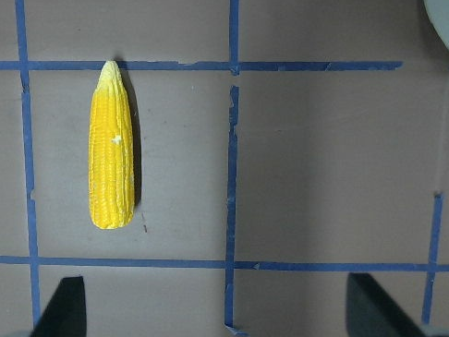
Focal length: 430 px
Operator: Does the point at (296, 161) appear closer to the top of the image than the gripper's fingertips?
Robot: yes
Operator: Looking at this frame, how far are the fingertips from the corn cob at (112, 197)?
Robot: roughly 0.323 m
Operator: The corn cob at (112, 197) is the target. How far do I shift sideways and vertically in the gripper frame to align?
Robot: left 0.086 m; down 0.048 m
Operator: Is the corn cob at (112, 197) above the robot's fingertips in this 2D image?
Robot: yes
